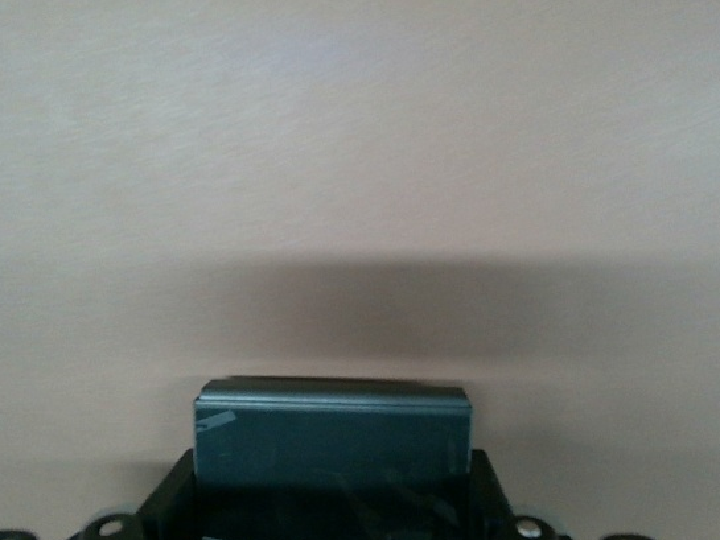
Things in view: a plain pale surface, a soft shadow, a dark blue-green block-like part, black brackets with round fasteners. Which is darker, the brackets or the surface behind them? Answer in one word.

Brackets

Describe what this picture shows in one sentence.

A dark, block-like part held between black brackets, probably part of a gripper, sits in front of a plain pale surface with a soft shadow on it.

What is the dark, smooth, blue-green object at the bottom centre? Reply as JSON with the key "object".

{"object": "a block-like part that looks like part of the gripper"}

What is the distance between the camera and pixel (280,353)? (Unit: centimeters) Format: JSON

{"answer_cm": 15.2}

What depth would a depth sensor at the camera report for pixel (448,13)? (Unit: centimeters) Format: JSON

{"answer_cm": 14.4}

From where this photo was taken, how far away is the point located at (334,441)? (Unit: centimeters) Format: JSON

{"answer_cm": 12.9}

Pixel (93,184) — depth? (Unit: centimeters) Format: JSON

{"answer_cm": 14.6}

